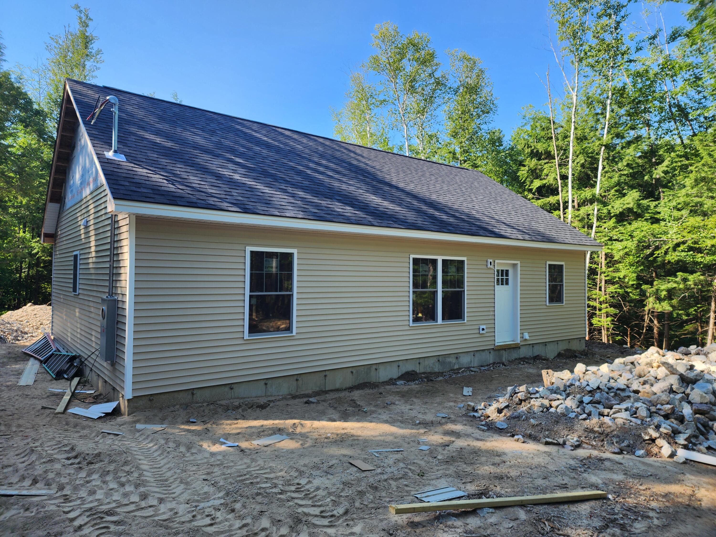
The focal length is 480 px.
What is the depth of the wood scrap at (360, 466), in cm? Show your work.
Edge pixels: (350, 459), (372, 470)
True span ≈ 26.4 cm
Apparent span = sqrt((372 - 350)^2 + (470 - 459)^2) = 25 px
Depth = focal length * true span / apparent span = 480 * 26.4 / 25 = 506.9 cm
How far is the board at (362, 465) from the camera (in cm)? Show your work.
Edge pixels: (350, 459), (372, 470)
True span ≈ 26.5 cm
Apparent span = sqrt((372 - 350)^2 + (470 - 459)^2) = 25 px
Depth = focal length * true span / apparent span = 480 * 26.5 / 25 = 508.8 cm
